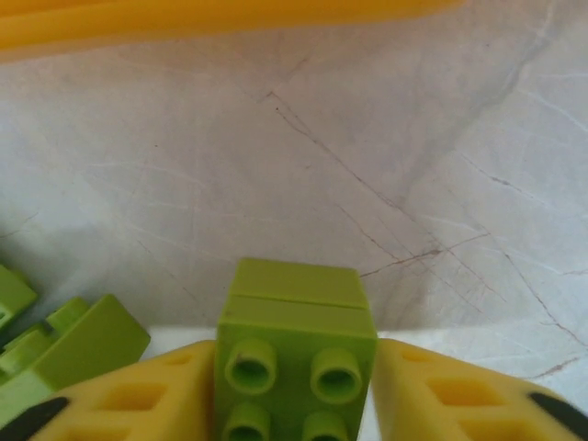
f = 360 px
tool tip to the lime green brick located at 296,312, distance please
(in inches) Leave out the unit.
1.0
